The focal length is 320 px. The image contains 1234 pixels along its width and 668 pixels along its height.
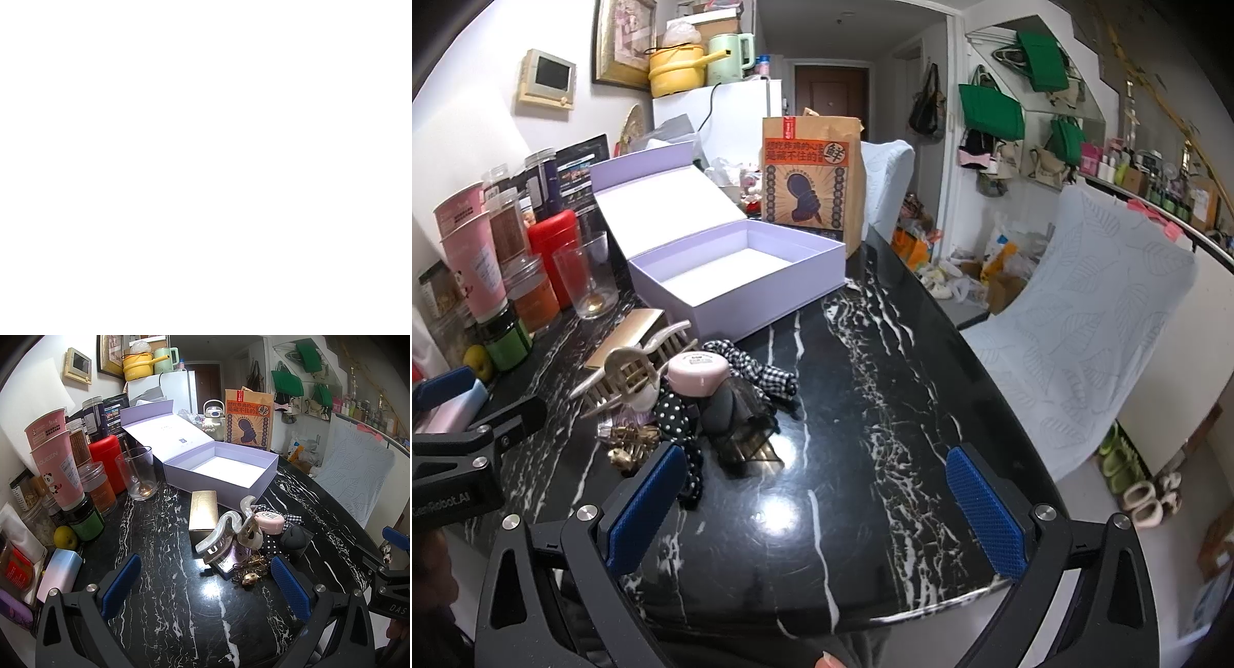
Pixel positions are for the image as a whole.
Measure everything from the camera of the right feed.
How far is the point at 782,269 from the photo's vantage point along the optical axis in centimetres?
32.7

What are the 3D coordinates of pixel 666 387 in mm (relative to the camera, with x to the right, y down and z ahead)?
(-112, 27, 216)

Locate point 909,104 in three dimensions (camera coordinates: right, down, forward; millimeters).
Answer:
(817, -2165, 2082)

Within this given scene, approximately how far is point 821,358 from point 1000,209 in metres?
2.229

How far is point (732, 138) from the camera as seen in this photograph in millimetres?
963

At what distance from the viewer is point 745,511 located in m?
0.180

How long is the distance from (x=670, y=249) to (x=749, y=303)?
216mm

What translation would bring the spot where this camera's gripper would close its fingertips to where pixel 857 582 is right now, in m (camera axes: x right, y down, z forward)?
(0.022, 0.095, 0.014)

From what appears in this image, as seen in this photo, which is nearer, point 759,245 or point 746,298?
point 746,298

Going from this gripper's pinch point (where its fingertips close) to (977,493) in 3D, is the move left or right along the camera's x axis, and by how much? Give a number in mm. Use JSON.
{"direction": "right", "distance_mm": 49}

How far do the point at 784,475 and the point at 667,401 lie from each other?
99 millimetres

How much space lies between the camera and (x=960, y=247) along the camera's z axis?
2.015 meters

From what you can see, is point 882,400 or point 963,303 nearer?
point 882,400

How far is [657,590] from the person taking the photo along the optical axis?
0.426 ft

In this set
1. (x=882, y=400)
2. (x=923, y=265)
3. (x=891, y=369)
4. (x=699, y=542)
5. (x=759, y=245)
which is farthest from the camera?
(x=923, y=265)

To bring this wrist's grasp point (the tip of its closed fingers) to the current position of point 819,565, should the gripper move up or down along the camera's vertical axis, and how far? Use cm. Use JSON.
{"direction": "down", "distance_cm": 8.8}

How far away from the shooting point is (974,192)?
1.762 m

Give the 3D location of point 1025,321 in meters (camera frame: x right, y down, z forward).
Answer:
(0.538, -0.073, 0.686)

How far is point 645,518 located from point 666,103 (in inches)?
52.74

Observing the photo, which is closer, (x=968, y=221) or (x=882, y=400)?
(x=882, y=400)

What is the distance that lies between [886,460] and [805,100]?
4.130m

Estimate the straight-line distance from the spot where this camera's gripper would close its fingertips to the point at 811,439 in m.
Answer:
0.102

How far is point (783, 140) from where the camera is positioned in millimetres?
404

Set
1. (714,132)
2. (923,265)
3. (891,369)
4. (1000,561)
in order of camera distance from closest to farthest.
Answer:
1. (1000,561)
2. (891,369)
3. (714,132)
4. (923,265)

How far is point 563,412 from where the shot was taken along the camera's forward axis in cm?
23.4

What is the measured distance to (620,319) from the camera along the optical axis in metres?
0.364
